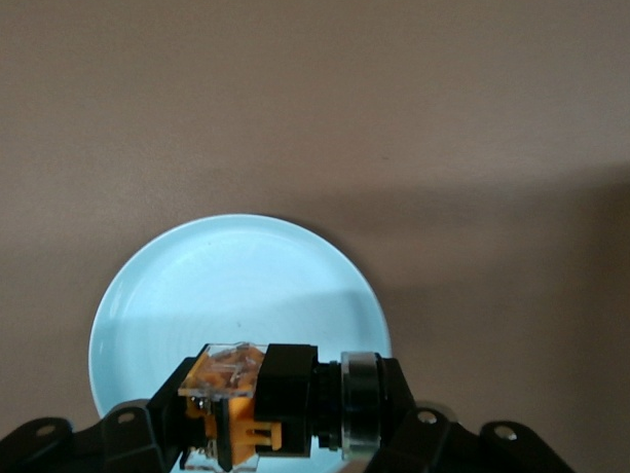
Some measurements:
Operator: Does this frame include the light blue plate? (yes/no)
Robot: yes
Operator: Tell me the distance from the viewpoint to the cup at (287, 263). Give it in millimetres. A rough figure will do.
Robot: not found
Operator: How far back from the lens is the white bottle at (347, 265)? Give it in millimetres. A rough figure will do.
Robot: not in this picture
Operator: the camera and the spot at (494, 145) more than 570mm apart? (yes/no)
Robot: no
